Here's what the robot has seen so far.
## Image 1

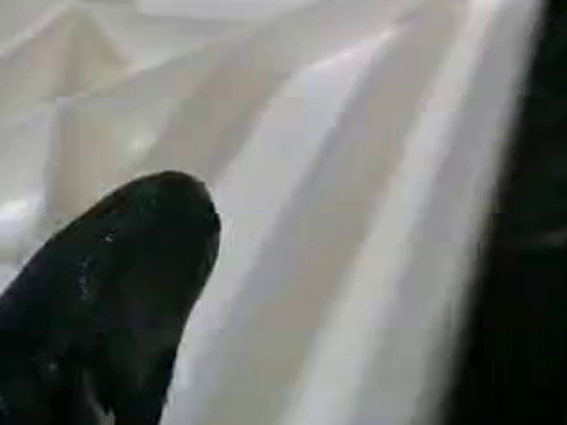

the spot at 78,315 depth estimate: 7.2cm
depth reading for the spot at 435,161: 24.8cm
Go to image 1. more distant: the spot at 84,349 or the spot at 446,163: The spot at 446,163
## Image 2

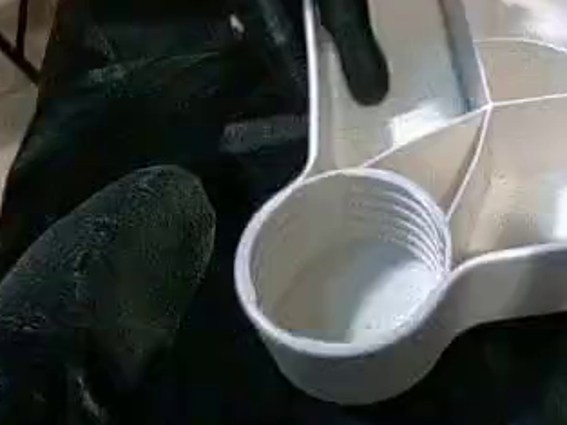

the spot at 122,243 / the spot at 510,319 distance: 14.2cm
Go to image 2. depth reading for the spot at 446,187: 21.3cm
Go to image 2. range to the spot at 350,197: 20.3cm
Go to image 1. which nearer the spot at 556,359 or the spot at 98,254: The spot at 98,254
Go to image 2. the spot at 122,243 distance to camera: 8.2cm
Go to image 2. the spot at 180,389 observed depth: 20.1cm
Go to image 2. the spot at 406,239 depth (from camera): 20.7cm
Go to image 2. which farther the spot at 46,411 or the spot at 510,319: The spot at 510,319
